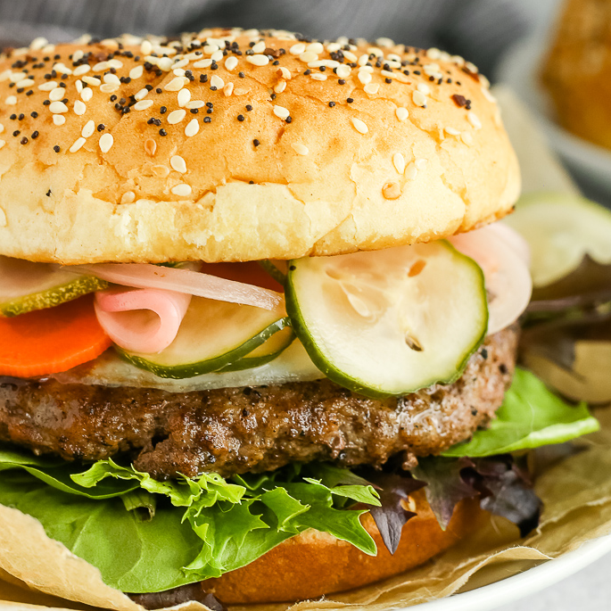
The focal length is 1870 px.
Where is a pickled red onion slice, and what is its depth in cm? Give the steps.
Position in the image: (185, 284)
Endpoints: (78, 268), (277, 300)
Size in pixels = sqrt((277 - 78)^2 + (300 - 268)^2) = 202 px
Physical size ≈ 3.5 cm
Distance from the camera = focal length * physical size / size in pixels = 1870 * 3.5 / 202 = 32.4 cm
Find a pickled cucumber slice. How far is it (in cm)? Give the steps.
Position in the image: (390, 315)
Endpoints: (291, 315), (486, 315)
Size in pixels = 486 - 291 = 195 px
Physical size ≈ 3.4 cm
Distance from the camera = focal length * physical size / size in pixels = 1870 * 3.4 / 195 = 32.6 cm
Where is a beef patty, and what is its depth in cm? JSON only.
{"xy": [213, 416], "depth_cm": 31.8}
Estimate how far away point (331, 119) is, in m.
0.32
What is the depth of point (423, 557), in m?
0.33
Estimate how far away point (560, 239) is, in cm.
40.2
